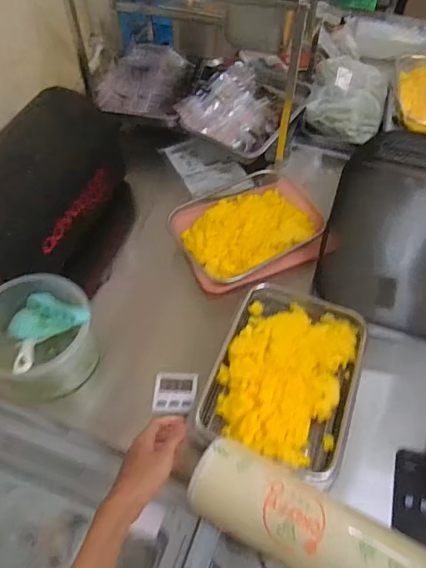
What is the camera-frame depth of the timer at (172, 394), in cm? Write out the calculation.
Edges: (153, 393), (197, 393)
Real size across the view ~ 7.2 cm
Size in pixels = 197 - 153 = 44 px
Focal length ~ 450 px
Distance from the camera = focal length * real size / size in pixels = 450 * 7.2 / 44 = 73.6 cm
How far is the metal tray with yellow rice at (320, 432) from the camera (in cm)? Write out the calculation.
Edges: (358, 313), (301, 476)
Real size across the view ~ 28.5 cm
Size in pixels = sqrt((358 - 301)**2 + (476 - 313)**2) = 173 px
Distance from the camera = focal length * real size / size in pixels = 450 * 28.5 / 173 = 74.1 cm
